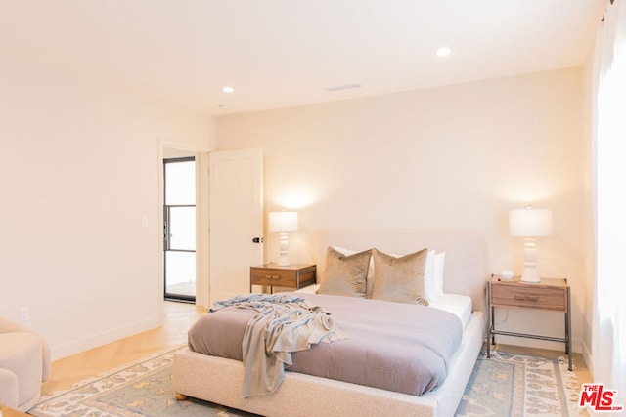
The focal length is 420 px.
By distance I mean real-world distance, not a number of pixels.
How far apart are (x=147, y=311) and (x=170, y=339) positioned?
0.57 meters

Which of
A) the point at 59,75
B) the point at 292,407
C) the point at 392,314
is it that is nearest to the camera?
the point at 292,407

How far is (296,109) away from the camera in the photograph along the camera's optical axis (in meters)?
5.20

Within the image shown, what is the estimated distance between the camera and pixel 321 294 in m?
3.96

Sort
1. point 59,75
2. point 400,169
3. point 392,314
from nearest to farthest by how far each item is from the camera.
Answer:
point 392,314, point 59,75, point 400,169

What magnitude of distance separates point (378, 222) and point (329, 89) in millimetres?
1542

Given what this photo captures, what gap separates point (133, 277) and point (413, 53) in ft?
12.0

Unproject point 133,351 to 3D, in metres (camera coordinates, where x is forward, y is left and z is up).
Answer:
(4.04, 1.72, -1.37)

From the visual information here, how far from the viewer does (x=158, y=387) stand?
318 centimetres

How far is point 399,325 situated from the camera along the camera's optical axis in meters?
2.76

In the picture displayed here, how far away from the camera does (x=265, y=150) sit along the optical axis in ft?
17.8

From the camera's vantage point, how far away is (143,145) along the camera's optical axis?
4738mm

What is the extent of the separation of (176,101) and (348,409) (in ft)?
12.8

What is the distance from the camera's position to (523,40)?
3242 millimetres

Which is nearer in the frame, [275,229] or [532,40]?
[532,40]

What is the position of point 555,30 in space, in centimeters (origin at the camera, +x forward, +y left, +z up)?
(307, -177, 130)

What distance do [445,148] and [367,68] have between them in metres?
1.22

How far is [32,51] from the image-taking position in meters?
3.39

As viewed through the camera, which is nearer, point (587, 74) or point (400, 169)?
point (587, 74)

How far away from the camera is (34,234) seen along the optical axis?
369cm

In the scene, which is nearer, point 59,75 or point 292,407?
point 292,407

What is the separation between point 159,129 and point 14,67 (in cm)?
158

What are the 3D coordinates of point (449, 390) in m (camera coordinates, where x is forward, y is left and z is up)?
(2.39, -0.77, -1.03)
